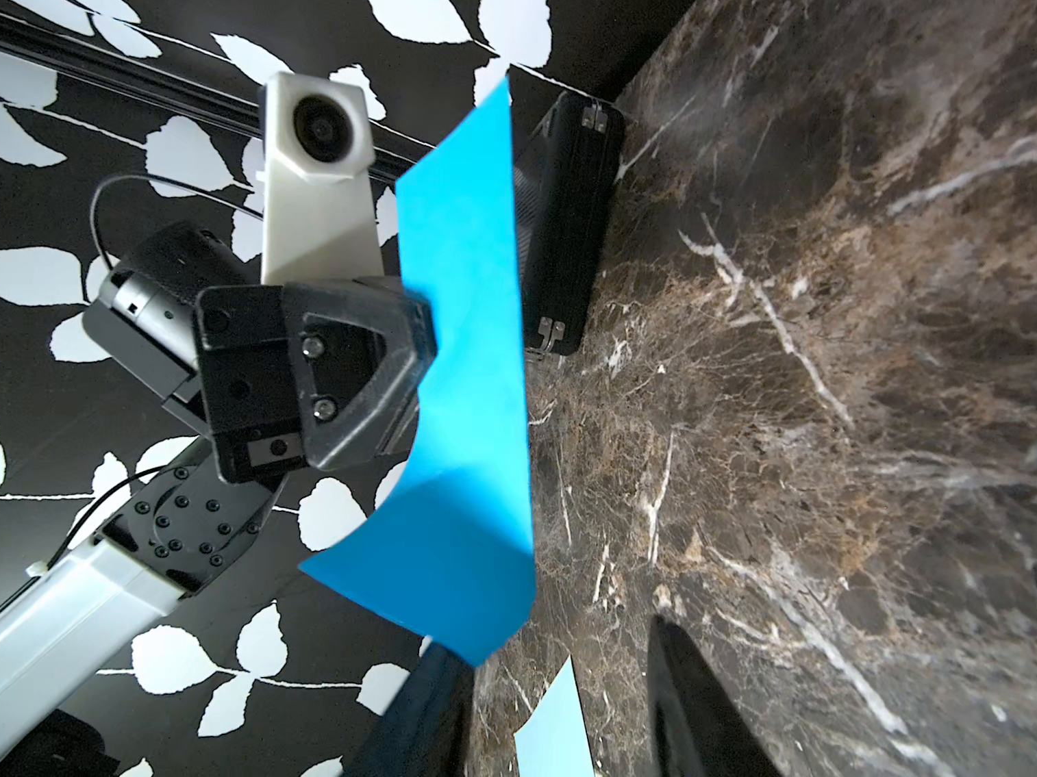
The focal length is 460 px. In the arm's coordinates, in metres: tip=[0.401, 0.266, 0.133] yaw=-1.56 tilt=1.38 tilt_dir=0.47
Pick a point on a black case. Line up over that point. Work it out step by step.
Black case: at (566, 165)
Where the gripper would land: (932, 669)
Offset right in the picture ~ -0.100 m
Offset up in the picture ~ 0.347 m
Picture right, in the arm's axes = (cos(yaw), sin(yaw)) = (cos(-1.56), sin(-1.56)) = (0.011, -1.000)
Picture up, in the arm's axes = (-sin(yaw), cos(yaw)) = (1.000, 0.011)
Move = offset right * picture right + offset up * picture up = -0.100 * (0.011, -1.000) + 0.347 * (1.000, 0.011) = (0.346, 0.104) m
New position = tip + move = (0.401, 0.266) + (0.346, 0.104) = (0.747, 0.370) m
Distance to move = sqrt(0.346**2 + 0.104**2) = 0.361 m
Lined up before moving (within 0.02 m)? 0.361 >= 0.02, so no
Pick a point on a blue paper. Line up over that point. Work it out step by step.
Blue paper: at (470, 444)
Where the gripper would land: (932, 669)
Offset right in the picture ~ -0.007 m
Offset up in the picture ~ 0.040 m
Picture right, in the arm's axes = (cos(yaw), sin(yaw)) = (cos(-1.56), sin(-1.56)) = (0.011, -1.000)
Picture up, in the arm's axes = (-sin(yaw), cos(yaw)) = (1.000, 0.011)
Move = offset right * picture right + offset up * picture up = -0.007 * (0.011, -1.000) + 0.040 * (1.000, 0.011) = (0.040, 0.007) m
New position = tip + move = (0.401, 0.266) + (0.040, 0.007) = (0.441, 0.273) m
Distance to move = sqrt(0.040**2 + 0.007**2) = 0.041 m
Lined up before moving (within 0.02 m)? 0.041 >= 0.02, so no
